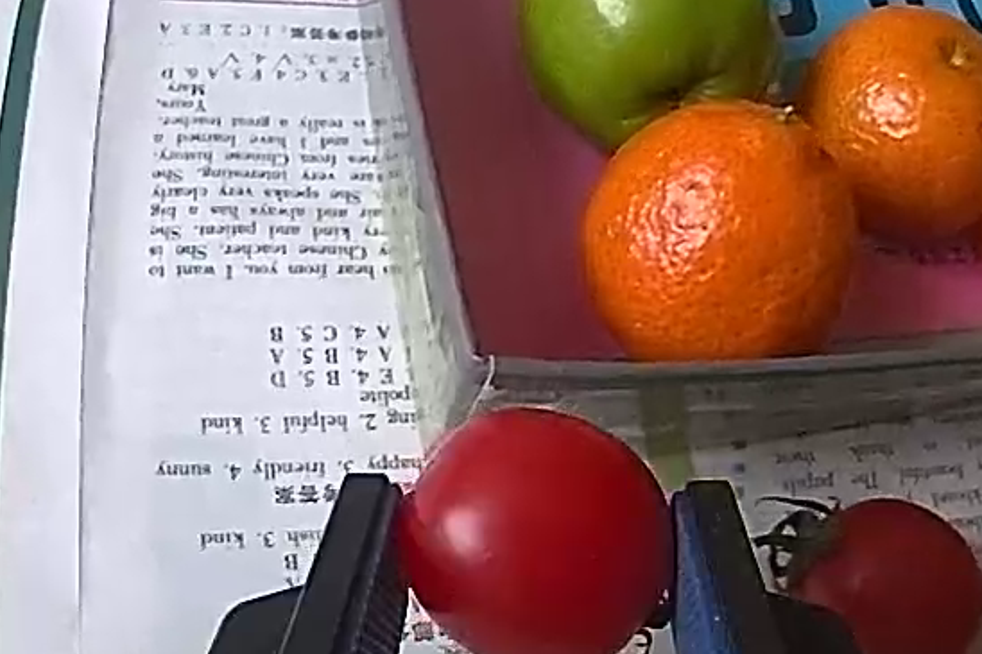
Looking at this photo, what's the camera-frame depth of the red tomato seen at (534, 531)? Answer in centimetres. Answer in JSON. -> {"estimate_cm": 10.9}
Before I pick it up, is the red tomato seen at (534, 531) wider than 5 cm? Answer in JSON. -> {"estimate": false}
